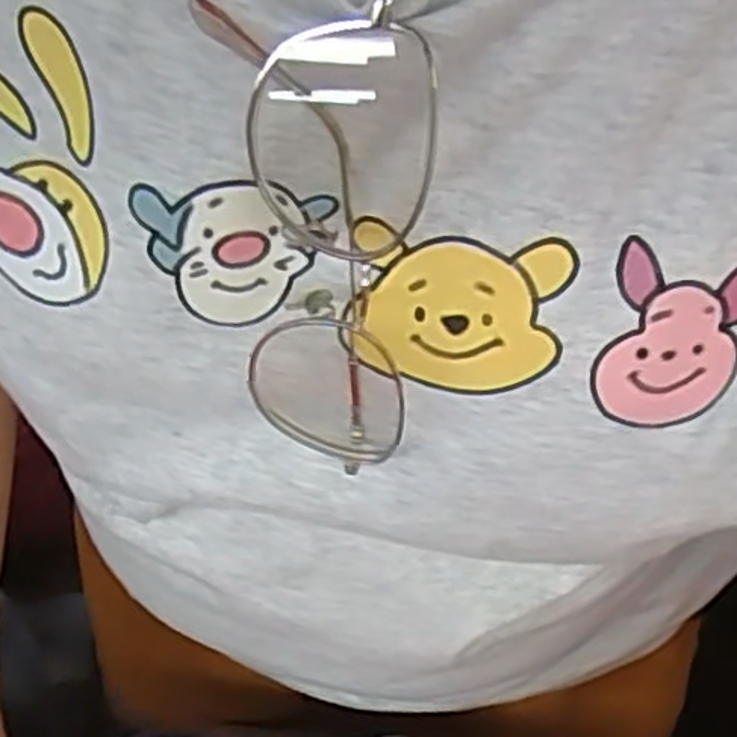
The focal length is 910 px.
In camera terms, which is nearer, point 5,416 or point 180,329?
point 180,329

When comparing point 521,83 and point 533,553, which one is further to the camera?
point 533,553

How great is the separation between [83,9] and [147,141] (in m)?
0.033

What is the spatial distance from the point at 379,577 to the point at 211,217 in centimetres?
15.9

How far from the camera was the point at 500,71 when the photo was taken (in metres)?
0.205

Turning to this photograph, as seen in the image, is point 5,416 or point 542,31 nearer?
point 542,31

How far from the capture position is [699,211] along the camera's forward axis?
0.698ft

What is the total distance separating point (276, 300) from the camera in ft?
0.855

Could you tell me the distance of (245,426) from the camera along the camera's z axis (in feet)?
0.947

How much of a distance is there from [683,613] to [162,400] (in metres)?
0.311

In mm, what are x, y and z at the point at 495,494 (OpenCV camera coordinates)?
(37, 37, 267)

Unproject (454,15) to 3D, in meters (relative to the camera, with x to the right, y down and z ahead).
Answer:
(0.018, -0.073, 0.190)

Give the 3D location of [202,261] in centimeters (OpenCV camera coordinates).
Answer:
(-4.5, -2.9, 24.6)

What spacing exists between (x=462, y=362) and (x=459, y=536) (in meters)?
0.067

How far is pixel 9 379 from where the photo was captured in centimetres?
29.1

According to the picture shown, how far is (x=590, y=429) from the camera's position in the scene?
0.797 feet

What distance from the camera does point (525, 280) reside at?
0.749ft

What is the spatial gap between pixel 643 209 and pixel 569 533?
0.103m

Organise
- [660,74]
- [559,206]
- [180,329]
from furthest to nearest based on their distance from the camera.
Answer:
1. [180,329]
2. [559,206]
3. [660,74]

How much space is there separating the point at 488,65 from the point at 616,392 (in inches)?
3.47

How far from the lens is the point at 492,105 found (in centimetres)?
20.7

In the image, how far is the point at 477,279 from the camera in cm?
23.3

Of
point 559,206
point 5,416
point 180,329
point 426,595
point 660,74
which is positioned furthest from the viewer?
point 5,416
